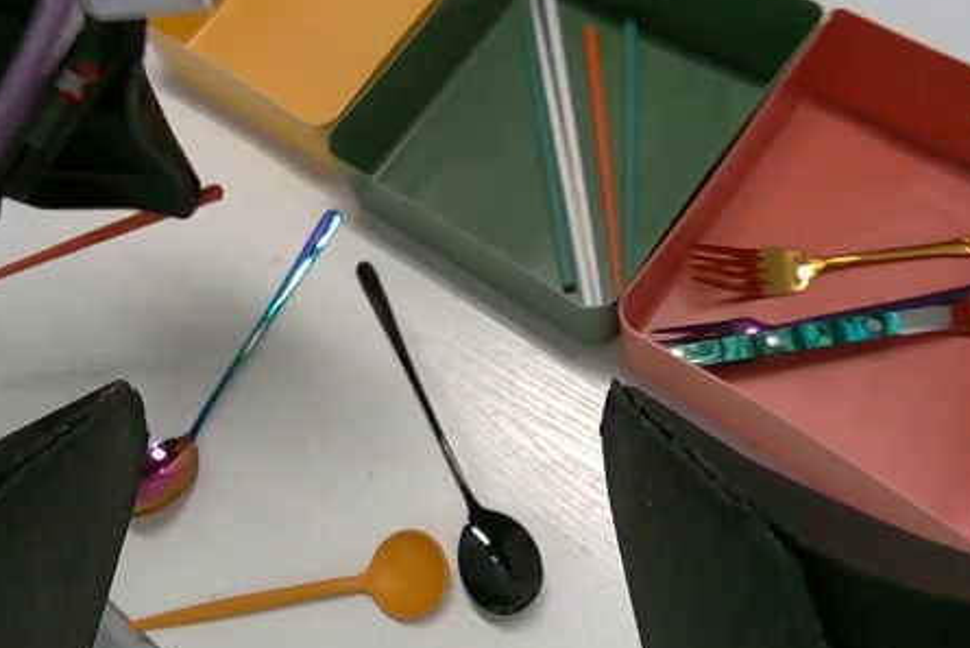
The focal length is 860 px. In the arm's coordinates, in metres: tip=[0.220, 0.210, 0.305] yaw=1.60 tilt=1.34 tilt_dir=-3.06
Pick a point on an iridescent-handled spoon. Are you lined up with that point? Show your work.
Iridescent-handled spoon: at (173, 459)
Spot straight below the gripper: (528, 599)
Gap right in the image: about -0.186 m
Gap up in the image: about 0.075 m
Image right, in the arm's axes = (cos(yaw), sin(yaw)) = (cos(1.60), sin(1.60)) = (-0.029, 1.000)
Image up, in the arm's axes = (-sin(yaw), cos(yaw)) = (-1.000, -0.029)
Move = gap right * image right + gap up * image up = -0.186 * (-0.029, 1.000) + 0.075 * (-1.000, -0.029) = (-0.070, -0.188) m
Goal = tip + move = (0.220, 0.210) + (-0.070, -0.188) = (0.150, 0.022) m
Distance to move = sqrt((-0.070)^2 + (-0.188)^2) = 0.201 m
Lined up (within 0.02 m)? 0.201 >= 0.02, so no
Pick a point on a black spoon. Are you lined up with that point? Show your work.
Black spoon: at (498, 553)
Spot straight below the gripper: (528, 599)
Gap right in the image: about -0.013 m
Gap up in the image: about 0.021 m
Image right, in the arm's axes = (cos(yaw), sin(yaw)) = (cos(1.60), sin(1.60)) = (-0.029, 1.000)
Image up, in the arm's axes = (-sin(yaw), cos(yaw)) = (-1.000, -0.029)
Move = gap right * image right + gap up * image up = -0.013 * (-0.029, 1.000) + 0.021 * (-1.000, -0.029) = (-0.021, -0.014) m
Goal = tip + move = (0.220, 0.210) + (-0.021, -0.014) = (0.199, 0.196) m
Distance to move = sqrt((-0.021)^2 + (-0.014)^2) = 0.025 m
Lined up (within 0.02 m)? 0.025 >= 0.02, so no
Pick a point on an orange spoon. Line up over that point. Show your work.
Orange spoon: at (404, 579)
Spot straight below the gripper: (528, 599)
Gap right in the image: about -0.061 m
Gap up in the image: about 0.012 m
Image right, in the arm's axes = (cos(yaw), sin(yaw)) = (cos(1.60), sin(1.60)) = (-0.029, 1.000)
Image up, in the arm's axes = (-sin(yaw), cos(yaw)) = (-1.000, -0.029)
Move = gap right * image right + gap up * image up = -0.061 * (-0.029, 1.000) + 0.012 * (-1.000, -0.029) = (-0.010, -0.061) m
Goal = tip + move = (0.220, 0.210) + (-0.010, -0.061) = (0.210, 0.149) m
Distance to move = sqrt((-0.010)^2 + (-0.061)^2) = 0.062 m
Lined up before the move (within 0.02 m)? 0.062 >= 0.02, so no
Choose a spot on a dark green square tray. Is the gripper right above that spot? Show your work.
Dark green square tray: at (439, 153)
Spot straight below the gripper: (528, 599)
Gap right in the image: about -0.041 m
Gap up in the image: about 0.256 m
Image right, in the arm's axes = (cos(yaw), sin(yaw)) = (cos(1.60), sin(1.60)) = (-0.029, 1.000)
Image up, in the arm's axes = (-sin(yaw), cos(yaw)) = (-1.000, -0.029)
Move = gap right * image right + gap up * image up = -0.041 * (-0.029, 1.000) + 0.256 * (-1.000, -0.029) = (-0.255, -0.048) m
Goal = tip + move = (0.220, 0.210) + (-0.255, -0.048) = (-0.035, 0.162) m
Distance to move = sqrt((-0.255)^2 + (-0.048)^2) = 0.259 m
Lined up (within 0.02 m)? 0.259 >= 0.02, so no
